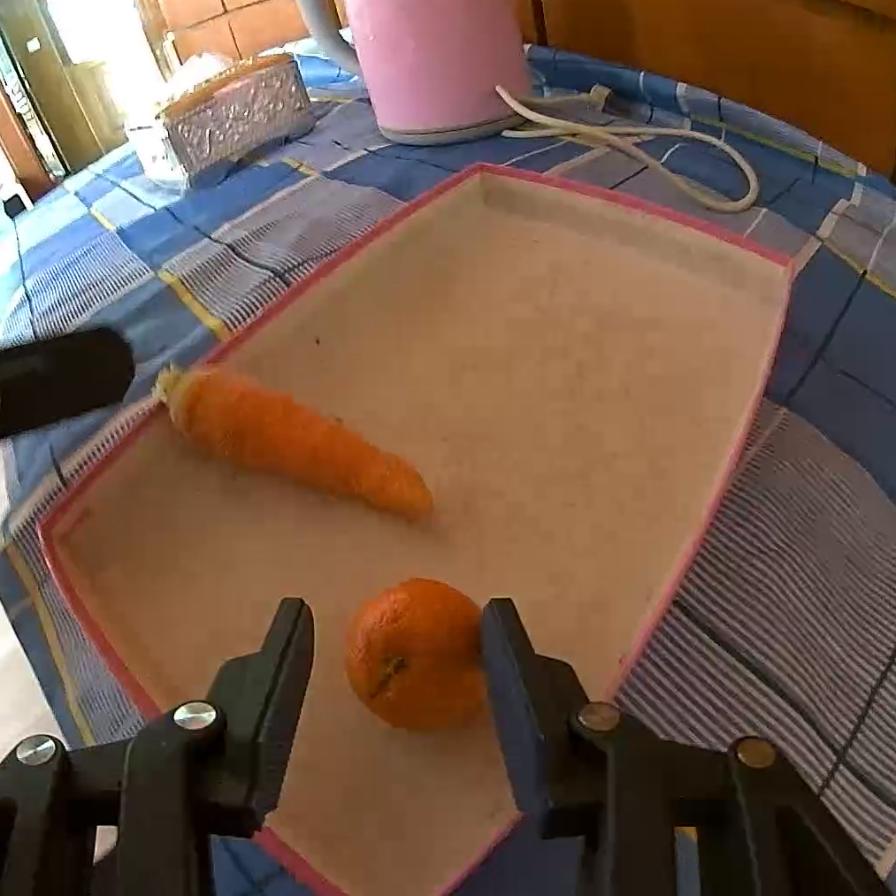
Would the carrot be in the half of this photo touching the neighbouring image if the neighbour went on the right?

no

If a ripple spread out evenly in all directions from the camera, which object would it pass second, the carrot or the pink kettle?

the pink kettle

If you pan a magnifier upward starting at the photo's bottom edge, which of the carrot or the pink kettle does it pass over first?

the carrot

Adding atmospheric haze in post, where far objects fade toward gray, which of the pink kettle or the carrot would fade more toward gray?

the pink kettle

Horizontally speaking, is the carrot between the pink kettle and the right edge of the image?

no

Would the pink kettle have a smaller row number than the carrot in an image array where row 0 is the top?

yes

